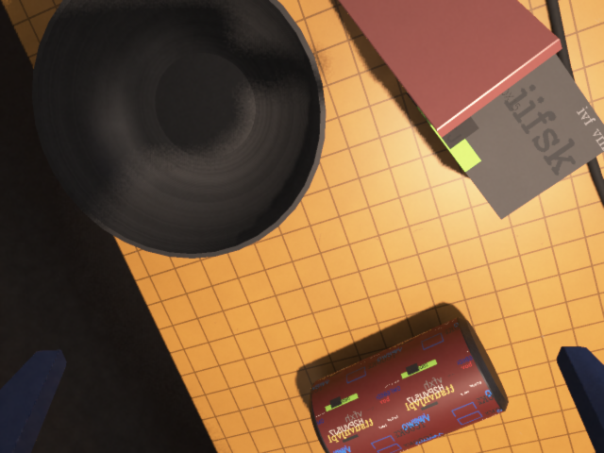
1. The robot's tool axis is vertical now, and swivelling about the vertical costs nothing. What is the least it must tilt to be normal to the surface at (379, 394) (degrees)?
43 deg
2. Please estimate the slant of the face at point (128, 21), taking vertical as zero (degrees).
40 deg
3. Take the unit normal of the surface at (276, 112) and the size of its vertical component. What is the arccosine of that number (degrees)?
37 deg
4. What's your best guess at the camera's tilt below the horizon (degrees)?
71 deg
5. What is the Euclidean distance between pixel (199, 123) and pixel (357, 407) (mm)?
216 mm
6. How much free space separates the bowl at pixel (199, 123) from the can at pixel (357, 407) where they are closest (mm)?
122 mm
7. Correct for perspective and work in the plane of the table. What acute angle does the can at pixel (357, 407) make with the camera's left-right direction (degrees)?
31 deg
